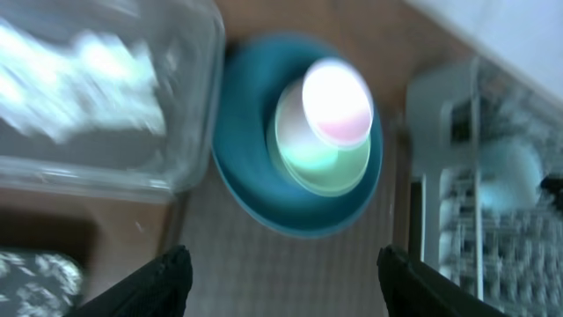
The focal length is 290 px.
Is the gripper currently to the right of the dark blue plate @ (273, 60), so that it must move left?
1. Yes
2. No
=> 1. Yes
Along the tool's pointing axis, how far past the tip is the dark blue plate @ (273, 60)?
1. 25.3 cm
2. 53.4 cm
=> 1. 25.3 cm
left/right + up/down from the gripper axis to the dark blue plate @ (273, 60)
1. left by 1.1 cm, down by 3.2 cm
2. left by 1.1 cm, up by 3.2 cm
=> 2. left by 1.1 cm, up by 3.2 cm
